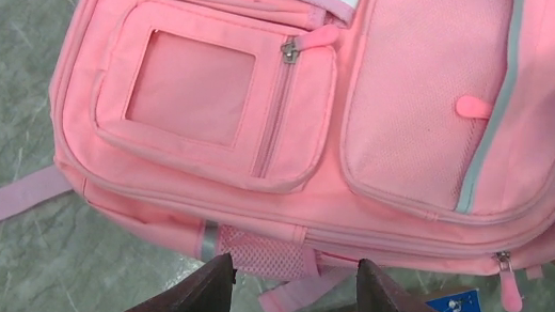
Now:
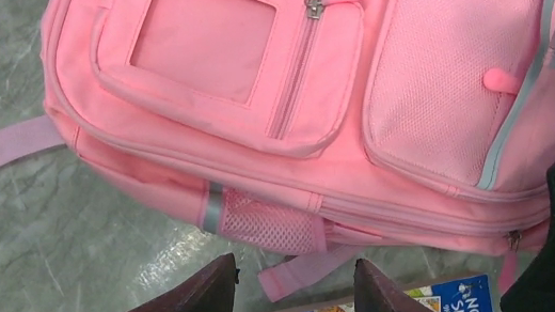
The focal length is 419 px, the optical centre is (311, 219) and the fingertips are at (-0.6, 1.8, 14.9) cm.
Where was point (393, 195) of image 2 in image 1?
[376, 223]
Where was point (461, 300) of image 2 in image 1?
out of view
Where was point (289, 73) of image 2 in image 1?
[270, 115]
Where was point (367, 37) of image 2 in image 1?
[341, 76]
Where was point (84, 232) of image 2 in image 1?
[100, 265]
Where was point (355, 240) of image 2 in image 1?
[346, 264]
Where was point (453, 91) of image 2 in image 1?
[426, 121]
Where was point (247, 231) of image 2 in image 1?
[241, 262]
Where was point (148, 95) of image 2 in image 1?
[142, 145]
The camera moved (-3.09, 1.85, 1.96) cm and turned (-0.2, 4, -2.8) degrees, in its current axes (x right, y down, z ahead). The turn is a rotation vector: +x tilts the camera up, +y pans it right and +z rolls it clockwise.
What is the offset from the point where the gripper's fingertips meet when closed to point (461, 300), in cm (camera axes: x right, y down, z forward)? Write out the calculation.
In image 1: out of view, so can't triangulate
Depth by eye ≈ 33.5 cm
Right of the camera = (x - centre x) · depth / focal length = (461 - 311) · 33.5 / 419 = 12.0 cm
Down from the camera = (y - centre y) · depth / focal length = (300 - 219) · 33.5 / 419 = 6.5 cm
Offset = (right, down, depth) - fingertips = (12.0, 6.5, 33.5) - (-0.6, 1.8, 14.9) = (12.6, 4.7, 18.6) cm
Would the fingertips close on that exact spot? no
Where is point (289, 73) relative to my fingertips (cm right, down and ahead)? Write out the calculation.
In image 1: (270, 115)
Lens distortion: small
With the camera's turn undone = (270, 115) rotated by (0.2, -4, 2.8) degrees = (245, 110)
Parallax in x = 245 - 289 = -44 px
Pixels from centre = 245 - 311 = -66 px
Depth = (focal length · move right - pixels from centre · move ahead) / parallax = (419 · (-3.09) - (-66) · 1.96) / (-44) = (-1294.71 - (-129.36)) / (-44) = -1165.35 / (-44) = 26.5 cm
Right of the camera = (x - centre x) · depth / focal length = (289 - 311) · 26.5 / 419 = -1.4 cm
Down from the camera = (y - centre y) · depth / focal length = (73 - 219) · 26.5 / 419 = -9.2 cm
Offset = (right, down, depth) - fingertips = (-1.4, -9.2, 26.5) - (-0.6, 1.8, 14.9) = (-0.8, -11.0, 11.6) cm
Would the fingertips close on that exact spot? no
